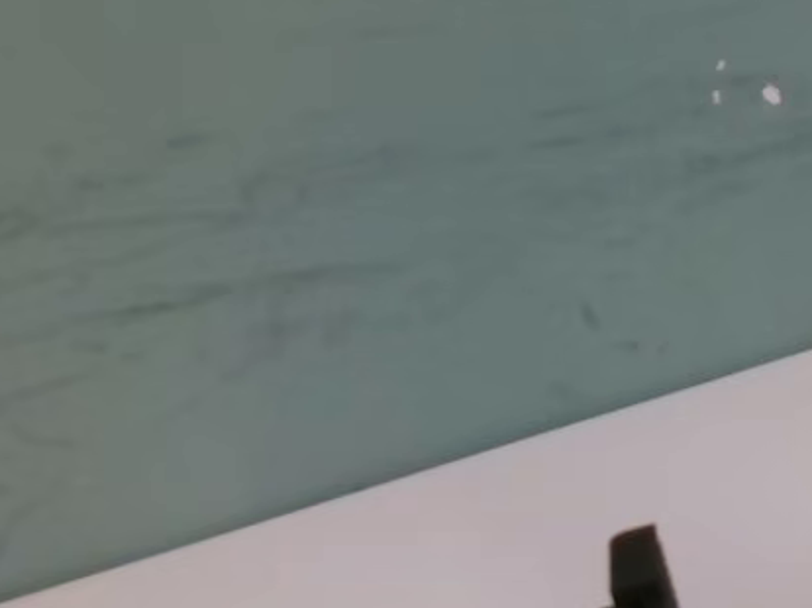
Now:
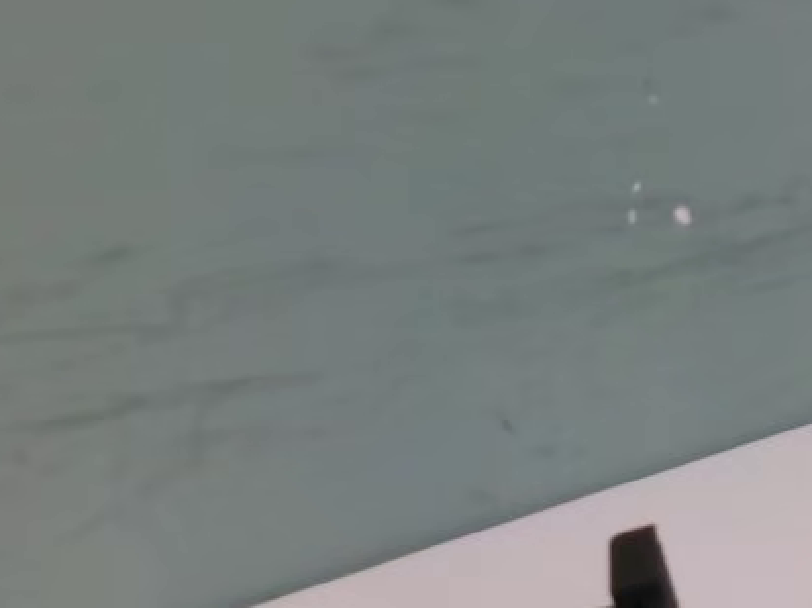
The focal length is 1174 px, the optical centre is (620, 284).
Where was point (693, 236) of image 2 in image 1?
[783, 118]
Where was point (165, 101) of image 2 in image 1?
out of view
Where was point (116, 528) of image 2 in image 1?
[202, 424]
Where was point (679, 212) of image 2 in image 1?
[768, 92]
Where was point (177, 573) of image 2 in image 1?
[264, 468]
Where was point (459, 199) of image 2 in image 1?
[534, 83]
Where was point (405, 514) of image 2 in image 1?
[489, 411]
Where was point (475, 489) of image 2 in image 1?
[560, 385]
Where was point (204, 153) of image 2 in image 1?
[269, 40]
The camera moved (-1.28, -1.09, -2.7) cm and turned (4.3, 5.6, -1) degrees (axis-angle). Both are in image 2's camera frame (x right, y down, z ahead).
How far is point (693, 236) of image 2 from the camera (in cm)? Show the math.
In image 1: (783, 118)
Lens distortion: small
Corrected for the turn = (783, 118) rotated by (-4.3, -5.6, 1) degrees = (668, 210)
Parallax in y = 210 - 236 = -26 px
Pixels from centre = 210 - 284 = -74 px
Depth = (focal length * move down - pixels from centre * move ahead) / parallax = (1174 * (-1.09) - (-74) * (-2.7)) / (-26) = (-1279.66 - 199.8) / (-26) = -1479.46 / (-26) = 56.9 cm
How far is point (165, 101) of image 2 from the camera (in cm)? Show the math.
In image 1: out of view, so can't triangulate
Depth by eye ≈ 47.8 cm
